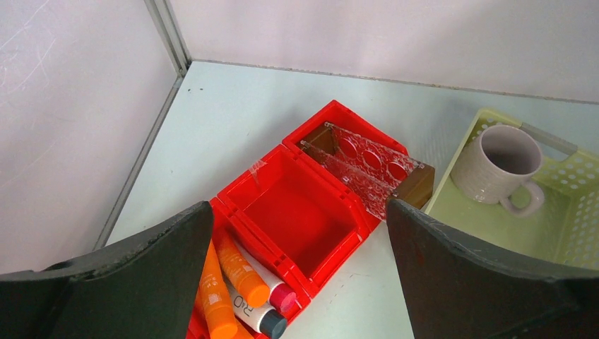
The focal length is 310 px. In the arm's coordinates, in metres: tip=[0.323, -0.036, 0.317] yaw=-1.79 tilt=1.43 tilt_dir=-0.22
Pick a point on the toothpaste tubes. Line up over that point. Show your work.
Toothpaste tubes: pixel (239, 272)
Spot straight below the gripper: (300, 298)
Gap right in the picture ≈ -0.072 m
Gap up in the picture ≈ 0.024 m
Picture right, in the arm's axes = (cos(yaw), sin(yaw)) = (cos(-1.79), sin(-1.79)) = (-0.217, -0.976)
Picture up, in the arm's axes = (-sin(yaw), cos(yaw)) = (0.976, -0.217)
Move = gap right × picture right + gap up × picture up = -0.072 × (-0.217, -0.976) + 0.024 × (0.976, -0.217) = (0.039, 0.065) m
Target = tip + move = (0.323, -0.036) + (0.039, 0.065) = (0.362, 0.029) m
Distance to move = √(0.039² + 0.065²) = 0.076 m
Already lined up (within 0.02 m)? 0.076 ≥ 0.02, so no
